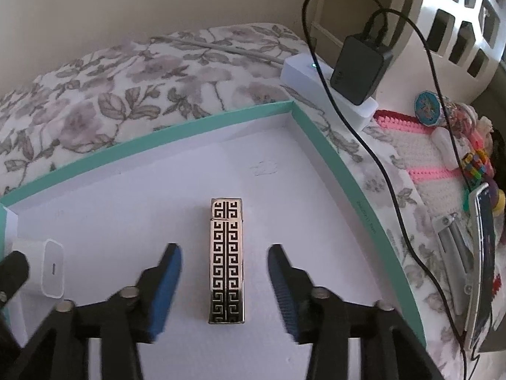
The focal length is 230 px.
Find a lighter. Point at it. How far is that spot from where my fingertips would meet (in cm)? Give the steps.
Where the fingertips would meet: at (224, 252), depth ≈ 12.9 cm
Lighter: at (225, 261), depth ≈ 12.8 cm
Ahead = object depth − fingertip depth = 12.8 − 12.9 = -0.1 cm
Right of the fingertips ≈ 0.1 cm
Down from the fingertips ≈ 0.6 cm
Total distance = √(ahead² + right² + down²) = √((-0.1)² + 0.1² + 0.6²) = 0.6 cm
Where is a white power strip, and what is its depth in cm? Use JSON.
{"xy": [306, 79], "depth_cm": 21.3}
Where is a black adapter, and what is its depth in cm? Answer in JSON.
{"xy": [360, 69], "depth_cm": 15.7}
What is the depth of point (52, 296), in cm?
11.4
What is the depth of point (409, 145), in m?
0.22
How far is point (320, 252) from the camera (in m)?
0.15
